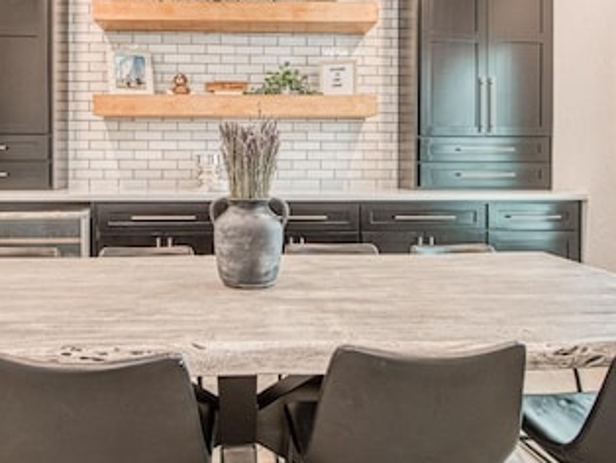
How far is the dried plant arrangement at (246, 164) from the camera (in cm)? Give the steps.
Opposite edges: (249, 121), (249, 199)
Actual span ≈ 20.6 cm
Span in the image = 199 - 121 = 78 px
Focal length ≈ 540 px
Depth = focal length · actual span / span in the image = 540 · 20.6 / 78 = 142.6 cm
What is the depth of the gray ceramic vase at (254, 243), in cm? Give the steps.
Opposite edges: (249, 199), (249, 289)
Actual span ≈ 24.2 cm
Span in the image = 289 - 199 = 90 px
Depth = focal length · actual span / span in the image = 540 · 24.2 / 90 = 145.2 cm
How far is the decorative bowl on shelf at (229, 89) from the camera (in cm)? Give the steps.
Opposite edges: (205, 88), (248, 88)
Actual span ≈ 28.5 cm
Span in the image = 248 - 205 = 43 px
Depth = focal length · actual span / span in the image = 540 · 28.5 / 43 = 357.9 cm
